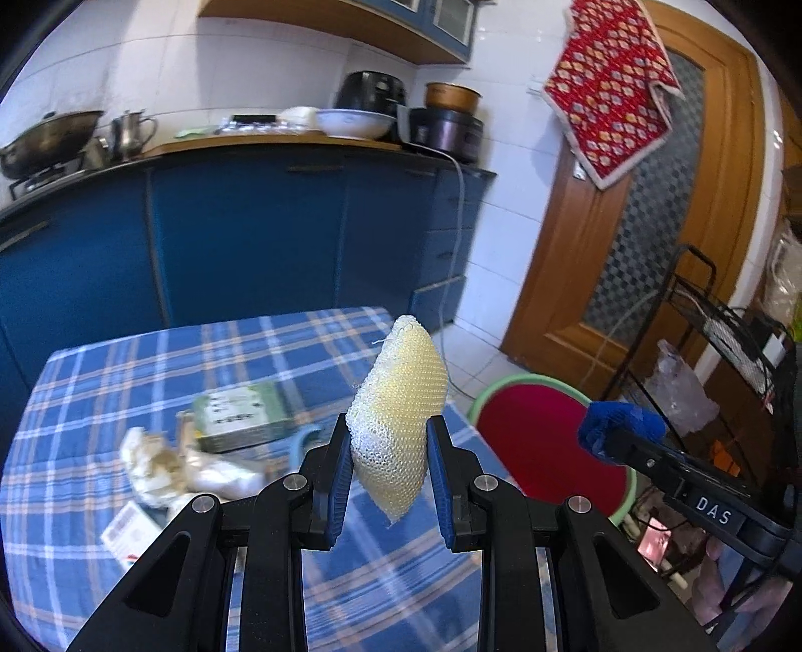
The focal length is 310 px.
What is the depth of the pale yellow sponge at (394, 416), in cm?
11.3
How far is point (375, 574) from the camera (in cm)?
17.3
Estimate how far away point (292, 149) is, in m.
0.53
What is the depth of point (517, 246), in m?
1.22
